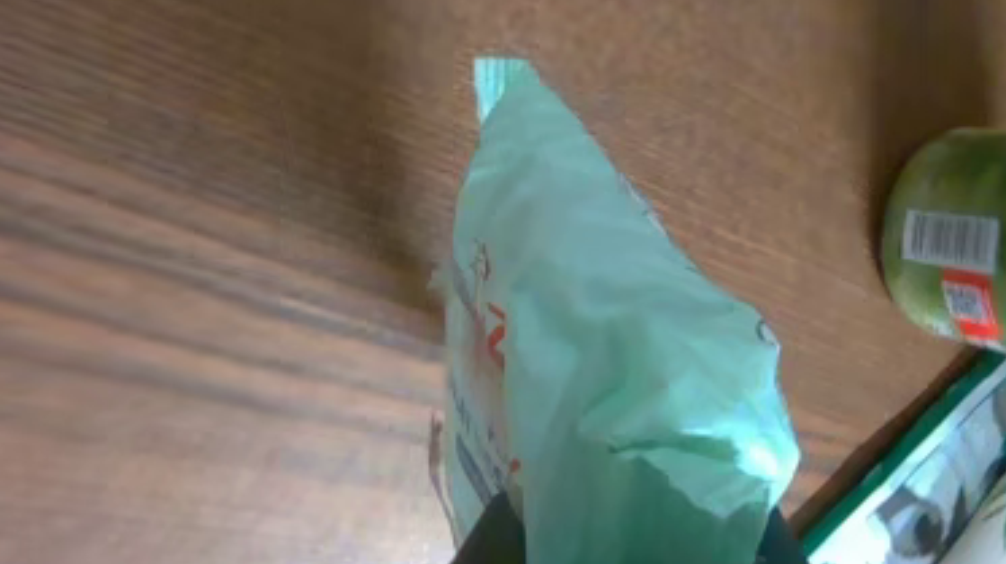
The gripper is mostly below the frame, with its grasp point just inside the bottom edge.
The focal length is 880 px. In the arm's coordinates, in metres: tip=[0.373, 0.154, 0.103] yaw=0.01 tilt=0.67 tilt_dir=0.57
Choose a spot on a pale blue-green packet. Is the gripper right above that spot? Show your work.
Pale blue-green packet: at (616, 414)
Spot straight below the gripper: (328, 344)
Error right in the picture: about -0.008 m (measured in the arm's xy plane; from this camera angle, the point appears right of the landing spot)
Error up in the picture: about 0.019 m (measured in the arm's xy plane; from this camera angle, the point appears below the landing spot)
Picture right, in the arm's axes = (cos(yaw), sin(yaw)) = (cos(0.01), sin(0.01)) = (1.000, 0.010)
Picture up, in the arm's axes = (-sin(yaw), cos(yaw)) = (-0.010, 1.000)
Move = error right * picture right + error up * picture up = -0.008 * (1.000, 0.010) + 0.019 * (-0.010, 1.000) = (-0.008, 0.019) m
New position = tip + move = (0.373, 0.154) + (-0.008, 0.019) = (0.365, 0.173) m
Length of the move = sqrt((-0.008)^2 + 0.019^2) = 0.021 m
Lined up (within 0.02 m)? 0.021 >= 0.02, so no
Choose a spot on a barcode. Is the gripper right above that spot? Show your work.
Barcode: at (945, 238)
Spot straight below the gripper: (328, 344)
Error right in the picture: about 0.164 m
Error up in the picture: about 0.017 m
Picture right, in the arm's axes = (cos(yaw), sin(yaw)) = (cos(0.01), sin(0.01)) = (1.000, 0.010)
Picture up, in the arm's axes = (-sin(yaw), cos(yaw)) = (-0.010, 1.000)
Move = error right * picture right + error up * picture up = 0.164 * (1.000, 0.010) + 0.017 * (-0.010, 1.000) = (0.164, 0.019) m
New position = tip + move = (0.373, 0.154) + (0.164, 0.019) = (0.537, 0.173) m
Length of the move = sqrt(0.164^2 + 0.019^2) = 0.165 m
Lined up (within 0.02 m)? 0.165 >= 0.02, so no
